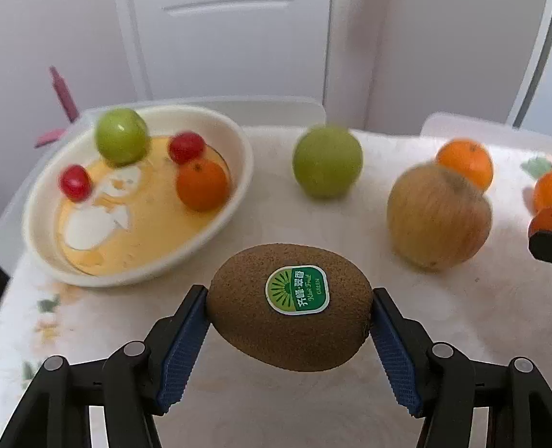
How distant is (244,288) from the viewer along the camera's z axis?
0.316ft

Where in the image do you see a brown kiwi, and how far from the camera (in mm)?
[290,313], 89 mm

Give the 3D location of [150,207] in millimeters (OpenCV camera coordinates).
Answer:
(-99, -13, 219)

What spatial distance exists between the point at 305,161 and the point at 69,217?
20.5cm

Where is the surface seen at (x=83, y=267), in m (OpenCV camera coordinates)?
(-0.139, 0.032, 0.179)

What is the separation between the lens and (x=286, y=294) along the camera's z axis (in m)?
0.092

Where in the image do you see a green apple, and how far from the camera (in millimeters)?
(121, 138), 225 millimeters

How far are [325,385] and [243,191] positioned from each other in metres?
0.127

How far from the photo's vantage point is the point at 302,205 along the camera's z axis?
224mm

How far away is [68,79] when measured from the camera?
26.29 inches

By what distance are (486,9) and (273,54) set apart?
837 mm

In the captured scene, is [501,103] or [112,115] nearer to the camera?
[112,115]

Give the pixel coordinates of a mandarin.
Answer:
(201, 186)

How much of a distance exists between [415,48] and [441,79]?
18.7 centimetres

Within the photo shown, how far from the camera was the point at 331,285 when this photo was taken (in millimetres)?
94

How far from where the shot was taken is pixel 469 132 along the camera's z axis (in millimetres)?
262

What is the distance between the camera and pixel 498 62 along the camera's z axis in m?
0.307

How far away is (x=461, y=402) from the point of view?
5.1 centimetres

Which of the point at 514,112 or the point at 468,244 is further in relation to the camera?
the point at 514,112

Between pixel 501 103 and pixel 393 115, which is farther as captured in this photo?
pixel 393 115

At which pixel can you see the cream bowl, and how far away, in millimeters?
[36,191], 193 millimeters
